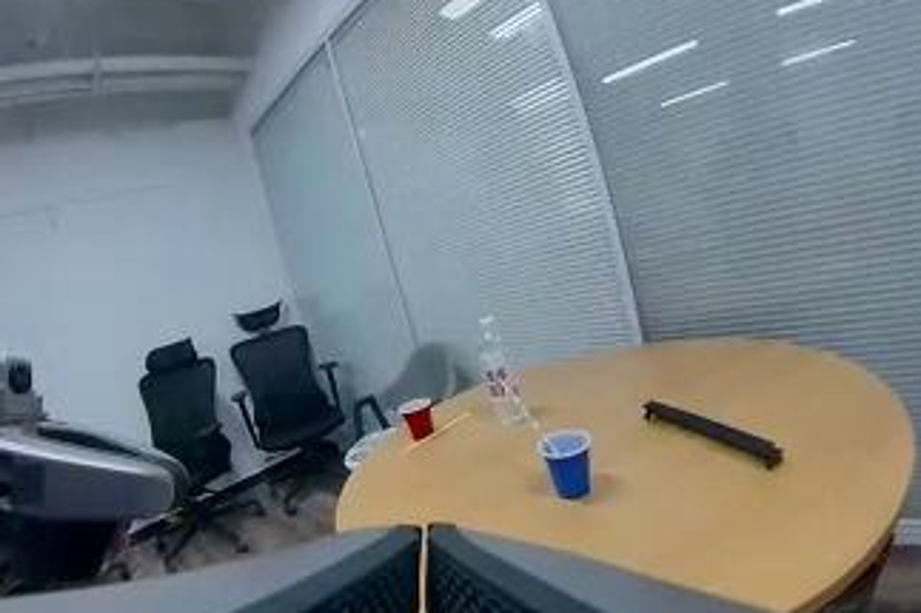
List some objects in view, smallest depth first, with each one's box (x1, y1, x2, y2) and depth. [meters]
blue paper cup: [539, 431, 590, 499]; 0.546 m
clear plastic bottle: [479, 316, 525, 425]; 0.860 m
gray chair: [354, 342, 473, 439]; 1.810 m
black office chair: [140, 339, 262, 565]; 2.299 m
black office chair: [231, 325, 345, 516]; 2.631 m

